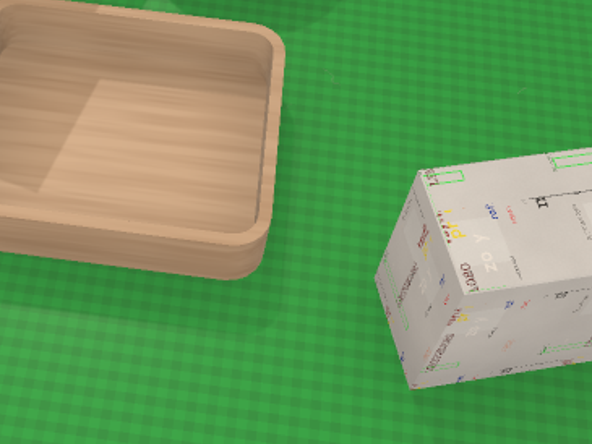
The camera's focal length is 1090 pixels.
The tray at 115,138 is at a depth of 55.2 cm.
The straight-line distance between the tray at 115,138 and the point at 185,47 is 6.4 cm.
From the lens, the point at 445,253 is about 44.0 cm away.
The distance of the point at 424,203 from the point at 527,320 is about 6.5 cm.
